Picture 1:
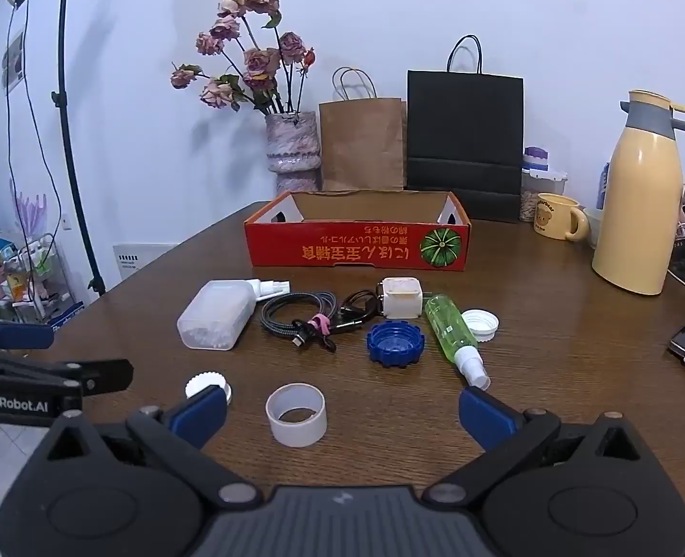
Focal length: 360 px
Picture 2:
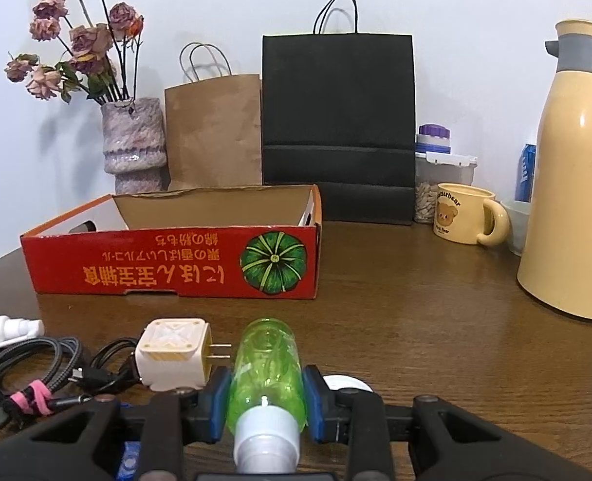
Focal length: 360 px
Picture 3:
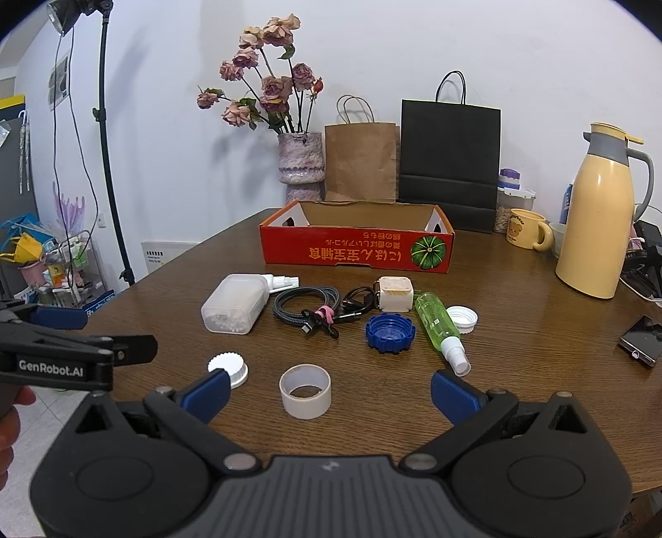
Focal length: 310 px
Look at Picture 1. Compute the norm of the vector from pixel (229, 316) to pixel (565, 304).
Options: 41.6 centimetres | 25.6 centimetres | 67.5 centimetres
41.6 centimetres
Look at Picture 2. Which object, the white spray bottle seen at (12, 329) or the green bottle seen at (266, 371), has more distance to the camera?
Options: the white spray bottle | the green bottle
the white spray bottle
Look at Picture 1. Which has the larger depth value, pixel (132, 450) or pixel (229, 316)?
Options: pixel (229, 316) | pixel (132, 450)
pixel (229, 316)
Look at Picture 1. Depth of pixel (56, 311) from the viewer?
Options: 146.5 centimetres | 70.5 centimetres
146.5 centimetres
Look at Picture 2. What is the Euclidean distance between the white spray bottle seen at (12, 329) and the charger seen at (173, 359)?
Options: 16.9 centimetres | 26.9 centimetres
16.9 centimetres
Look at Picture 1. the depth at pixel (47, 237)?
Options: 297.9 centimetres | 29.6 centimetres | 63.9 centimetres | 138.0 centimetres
138.0 centimetres
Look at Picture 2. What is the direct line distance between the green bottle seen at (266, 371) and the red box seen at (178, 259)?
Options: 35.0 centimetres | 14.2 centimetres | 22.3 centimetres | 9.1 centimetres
22.3 centimetres
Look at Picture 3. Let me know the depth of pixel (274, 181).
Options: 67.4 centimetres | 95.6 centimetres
95.6 centimetres
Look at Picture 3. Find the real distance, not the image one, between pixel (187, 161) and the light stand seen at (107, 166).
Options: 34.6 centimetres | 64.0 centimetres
34.6 centimetres
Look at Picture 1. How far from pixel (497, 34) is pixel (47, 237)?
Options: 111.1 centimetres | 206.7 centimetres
206.7 centimetres
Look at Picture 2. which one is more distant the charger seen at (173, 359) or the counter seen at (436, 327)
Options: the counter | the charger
the counter
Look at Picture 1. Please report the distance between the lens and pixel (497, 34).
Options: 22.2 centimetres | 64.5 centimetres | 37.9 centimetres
64.5 centimetres
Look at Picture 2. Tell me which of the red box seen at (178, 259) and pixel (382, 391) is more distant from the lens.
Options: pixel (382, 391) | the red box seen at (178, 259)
the red box seen at (178, 259)
